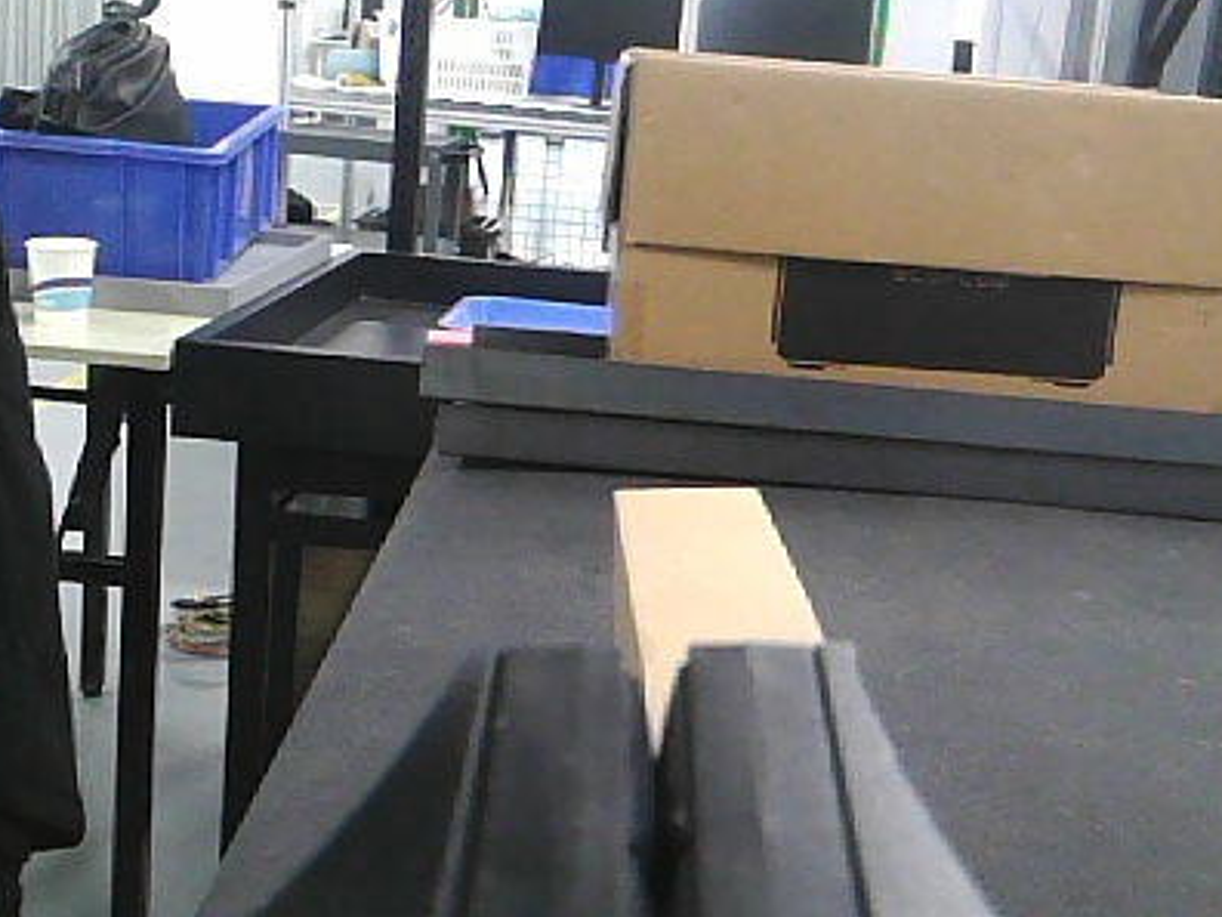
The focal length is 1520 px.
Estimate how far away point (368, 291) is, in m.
2.05
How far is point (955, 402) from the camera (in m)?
1.08
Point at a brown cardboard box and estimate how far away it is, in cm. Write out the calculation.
Pixel: (914, 230)
Opposite edges: (935, 385), (961, 77)
Size in pixels = sqrt((961 - 935)^2 + (385 - 77)^2) = 309 px
Real size ≈ 22.3 cm
Distance from the camera = focal length * real size / size in pixels = 1520 * 22.3 / 309 = 109.7 cm
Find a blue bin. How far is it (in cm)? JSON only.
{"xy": [165, 208], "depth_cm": 173.2}
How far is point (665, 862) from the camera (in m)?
0.09
